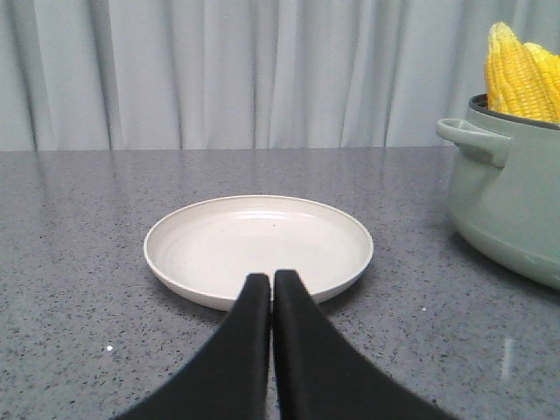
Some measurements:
Operator: the camera and the point at (382, 221) more than 30 cm apart? Yes or no?
Robot: Yes.
Operator: How far is the point at (507, 397) from the point at (413, 332)?
Robot: 6.8 cm.
Operator: what depth is the point at (360, 345) at
Robot: 29.2 cm.
Operator: I'd like the distance from the camera to the point at (55, 392).
Robot: 25.2 cm.
Operator: I want to know how far the point at (538, 345) is from the point at (55, 392).
Robot: 30.7 cm.
Operator: From where this photo was taken, how far away is the point at (487, 273)?
Robot: 37.9 cm.
Operator: Work out how far the point at (382, 221) is from the point at (487, 273).
Robot: 12.5 cm.
